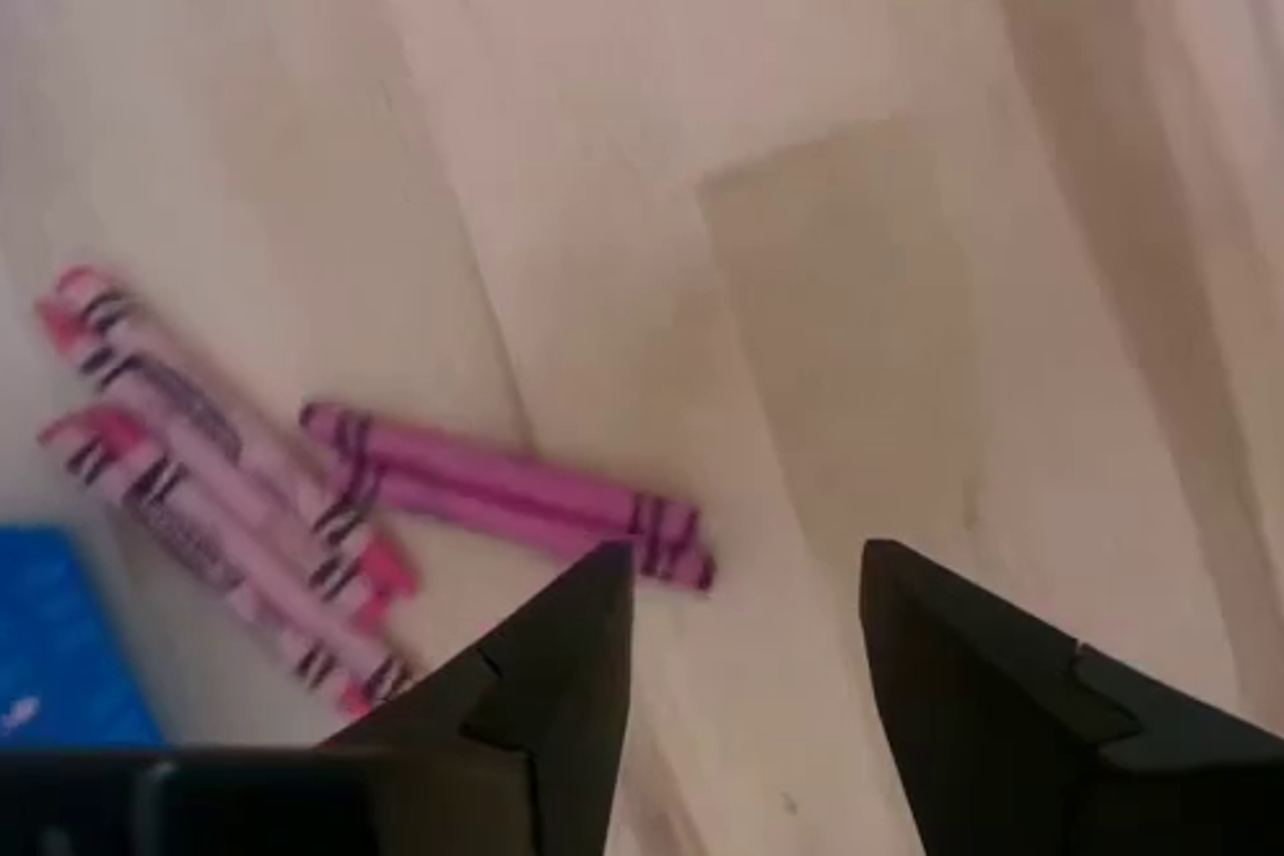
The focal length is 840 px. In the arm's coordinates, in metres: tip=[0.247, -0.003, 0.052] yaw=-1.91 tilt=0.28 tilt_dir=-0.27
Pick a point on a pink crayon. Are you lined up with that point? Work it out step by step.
Pink crayon: at (102, 304)
Spot straight below the gripper: (736, 488)
Gap right in the picture ≈ -0.124 m
Gap up in the picture ≈ 0.037 m
Picture right, in the arm's axes = (cos(yaw), sin(yaw)) = (cos(-1.91), sin(-1.91)) = (-0.333, -0.943)
Picture up, in the arm's axes = (-sin(yaw), cos(yaw)) = (0.943, -0.333)
Move = gap right · picture right + gap up · picture up = -0.124 · (-0.333, -0.943) + 0.037 · (0.943, -0.333) = (0.076, 0.105) m
Target = tip + move = (0.247, -0.003) + (0.076, 0.105) = (0.323, 0.102) m
Distance to move = √(0.076² + 0.105²) = 0.130 m
Lined up (within 0.02 m)? 0.130 ≥ 0.02, so no
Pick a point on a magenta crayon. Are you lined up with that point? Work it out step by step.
Magenta crayon: at (616, 509)
Spot straight below the gripper: (736, 488)
Gap right in the picture ≈ -0.024 m
Gap up in the picture ≈ -0.003 m
Picture right, in the arm's axes = (cos(yaw), sin(yaw)) = (cos(-1.91), sin(-1.91)) = (-0.333, -0.943)
Picture up, in the arm's axes = (-sin(yaw), cos(yaw)) = (0.943, -0.333)
Move = gap right · picture right + gap up · picture up = -0.024 · (-0.333, -0.943) + (-0.003) · (0.943, -0.333) = (0.005, 0.024) m
Target = tip + move = (0.247, -0.003) + (0.005, 0.024) = (0.252, 0.021) m
Distance to move = √(0.005² + 0.024²) = 0.025 m
Lined up (within 0.02 m)? 0.025 ≥ 0.02, so no
